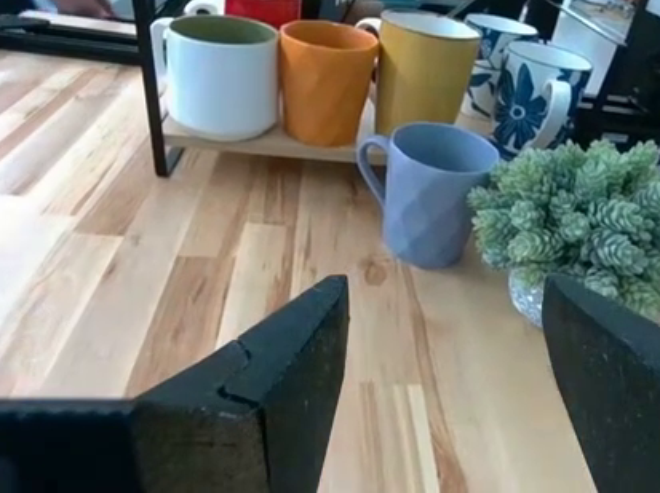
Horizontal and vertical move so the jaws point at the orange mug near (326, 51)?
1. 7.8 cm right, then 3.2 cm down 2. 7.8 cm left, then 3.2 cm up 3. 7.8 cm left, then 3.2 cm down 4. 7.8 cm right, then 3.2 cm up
2.
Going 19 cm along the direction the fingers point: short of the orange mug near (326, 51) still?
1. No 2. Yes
2.
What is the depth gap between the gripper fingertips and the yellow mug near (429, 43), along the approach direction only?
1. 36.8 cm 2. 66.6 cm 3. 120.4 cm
1.
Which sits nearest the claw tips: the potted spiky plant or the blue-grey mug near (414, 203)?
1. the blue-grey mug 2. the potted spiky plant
2.
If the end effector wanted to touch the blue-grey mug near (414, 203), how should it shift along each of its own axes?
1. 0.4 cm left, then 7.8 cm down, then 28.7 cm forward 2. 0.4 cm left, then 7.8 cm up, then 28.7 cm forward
1.
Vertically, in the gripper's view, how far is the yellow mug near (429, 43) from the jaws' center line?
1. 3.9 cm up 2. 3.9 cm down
1.
